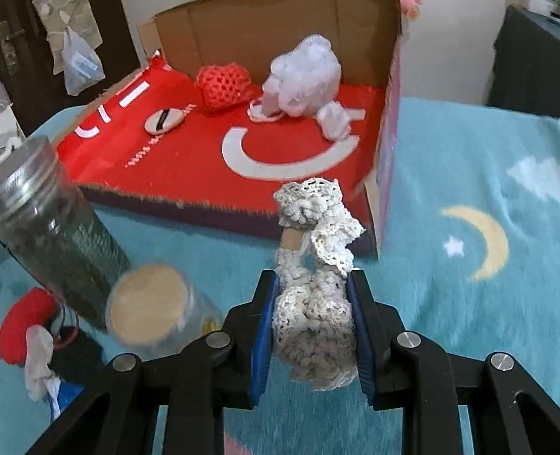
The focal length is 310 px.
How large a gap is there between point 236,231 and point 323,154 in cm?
10.8

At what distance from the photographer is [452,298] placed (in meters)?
0.162

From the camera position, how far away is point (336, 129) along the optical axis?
0.271 metres

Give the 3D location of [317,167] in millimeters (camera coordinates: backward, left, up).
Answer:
(-260, -32, 51)

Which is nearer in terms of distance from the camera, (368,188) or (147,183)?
(368,188)

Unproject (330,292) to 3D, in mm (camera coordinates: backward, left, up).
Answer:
(-107, -17, -23)

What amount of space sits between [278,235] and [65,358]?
0.163 metres

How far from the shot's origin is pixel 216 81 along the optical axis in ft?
1.066

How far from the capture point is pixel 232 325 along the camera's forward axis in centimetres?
9.0

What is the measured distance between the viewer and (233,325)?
0.090 meters

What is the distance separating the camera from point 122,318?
4.17 inches

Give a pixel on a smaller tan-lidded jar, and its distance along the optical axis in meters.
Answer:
(151, 311), 0.106 meters

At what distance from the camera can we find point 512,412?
0.045 m

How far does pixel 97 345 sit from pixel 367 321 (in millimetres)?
178

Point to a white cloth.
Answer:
(40, 364)

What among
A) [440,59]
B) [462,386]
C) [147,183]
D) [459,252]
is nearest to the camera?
[462,386]

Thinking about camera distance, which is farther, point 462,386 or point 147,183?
point 147,183

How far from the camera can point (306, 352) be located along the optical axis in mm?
101

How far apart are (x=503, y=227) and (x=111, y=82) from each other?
1796 mm
